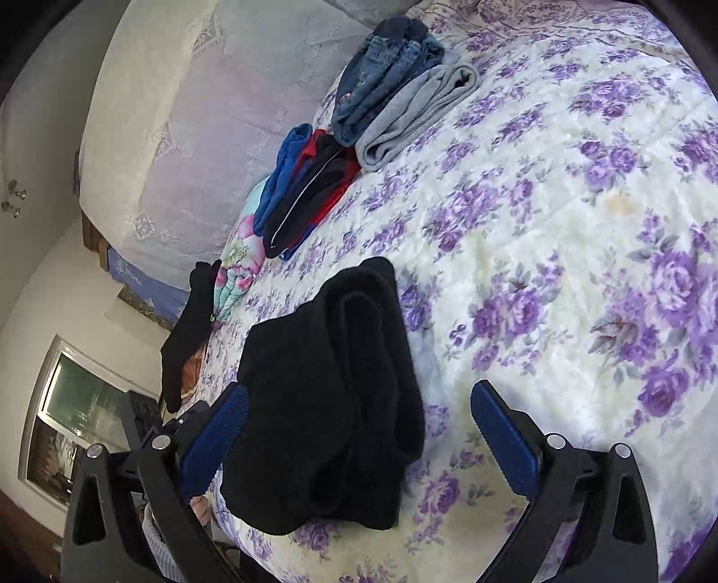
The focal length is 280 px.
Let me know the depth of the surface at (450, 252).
17.7 cm.

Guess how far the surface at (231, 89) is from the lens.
60.8 cm.

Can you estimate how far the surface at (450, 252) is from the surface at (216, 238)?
119.0 cm.

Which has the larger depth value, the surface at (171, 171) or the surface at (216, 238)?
The surface at (216, 238).

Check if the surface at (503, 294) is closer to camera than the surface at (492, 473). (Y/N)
N.

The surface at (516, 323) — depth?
11.4 cm.

